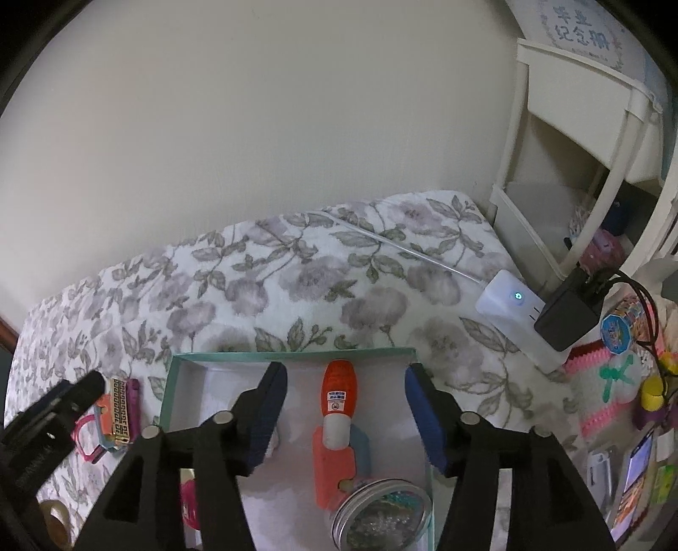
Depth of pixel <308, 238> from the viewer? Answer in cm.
Around 32.9 centimeters.
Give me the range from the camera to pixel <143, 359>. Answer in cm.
Somewhere near 24.8 centimeters.
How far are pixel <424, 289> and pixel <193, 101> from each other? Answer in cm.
My estimate is 37.7 centimeters.
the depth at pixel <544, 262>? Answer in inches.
About 11.3 inches.
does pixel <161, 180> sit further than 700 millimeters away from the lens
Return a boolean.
False
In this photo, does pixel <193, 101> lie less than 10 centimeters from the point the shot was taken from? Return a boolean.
False
